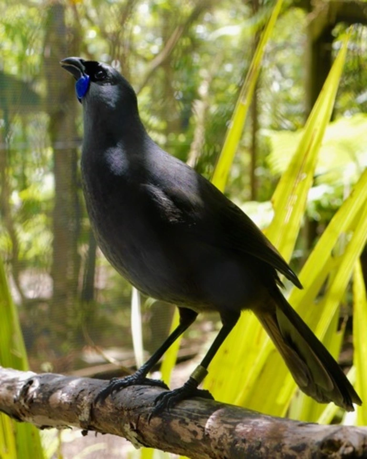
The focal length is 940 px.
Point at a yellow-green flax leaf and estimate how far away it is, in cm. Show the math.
Pixel: (247, 336)
Opposite edges: (241, 404), (344, 41)
Apparent size = √((344 - 241)² + (404 - 41)²) = 377 px
Physical size ≈ 34.9 cm
Distance from the camera = focal length × physical size / apparent size = 940 × 34.9 / 377 = 87.0 cm
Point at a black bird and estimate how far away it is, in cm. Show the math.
Pixel: (185, 243)
Opposite edges: (61, 62), (349, 410)
Apparent size = √((349 - 61)² + (410 - 62)²) = 452 px
Physical size ≈ 37.5 cm
Distance from the camera = focal length × physical size / apparent size = 940 × 37.5 / 452 = 78.0 cm
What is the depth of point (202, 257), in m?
0.768
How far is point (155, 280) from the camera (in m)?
0.754
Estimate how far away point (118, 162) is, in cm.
76.7
